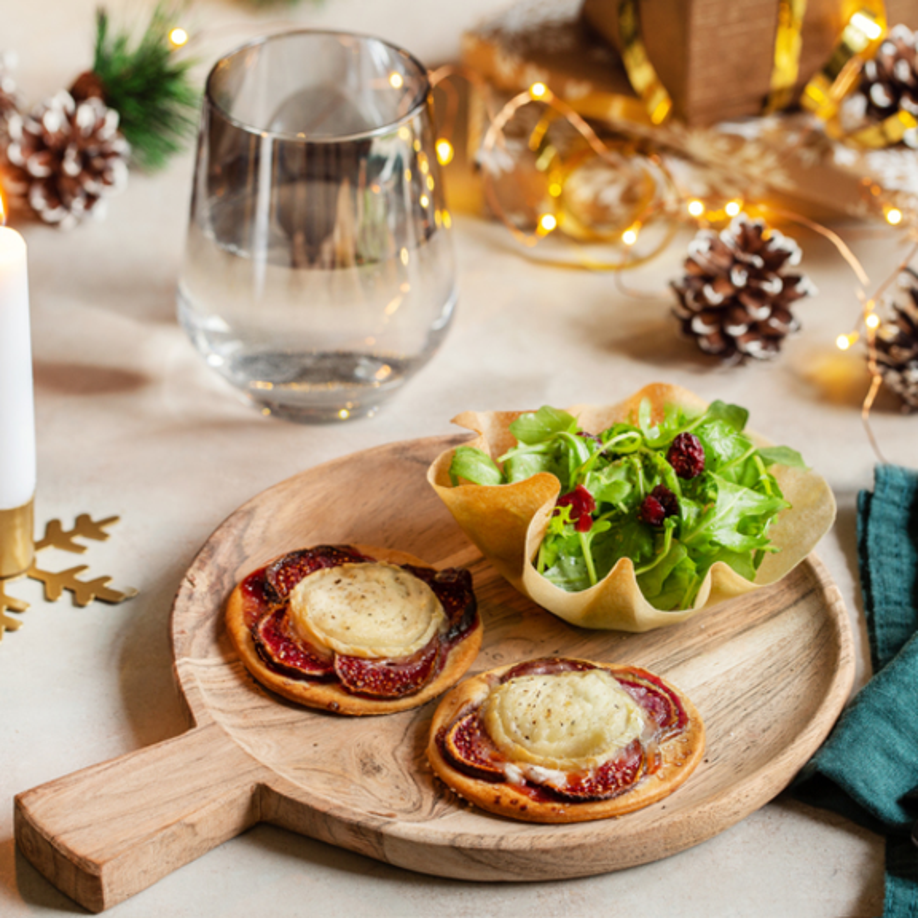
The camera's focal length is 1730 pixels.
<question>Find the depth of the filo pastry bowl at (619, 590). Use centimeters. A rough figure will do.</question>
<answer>61 cm.</answer>
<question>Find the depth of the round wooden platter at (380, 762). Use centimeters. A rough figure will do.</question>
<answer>58 cm.</answer>
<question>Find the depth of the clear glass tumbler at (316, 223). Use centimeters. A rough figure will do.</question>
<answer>70 cm.</answer>
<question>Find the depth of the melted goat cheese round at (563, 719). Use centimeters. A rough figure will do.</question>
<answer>57 cm.</answer>
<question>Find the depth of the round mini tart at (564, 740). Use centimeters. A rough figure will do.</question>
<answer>57 cm.</answer>
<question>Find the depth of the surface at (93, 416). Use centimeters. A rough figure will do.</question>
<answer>77 cm.</answer>
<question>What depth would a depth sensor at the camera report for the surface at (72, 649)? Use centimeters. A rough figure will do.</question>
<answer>64 cm.</answer>
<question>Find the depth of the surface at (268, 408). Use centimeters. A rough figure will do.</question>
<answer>77 cm.</answer>
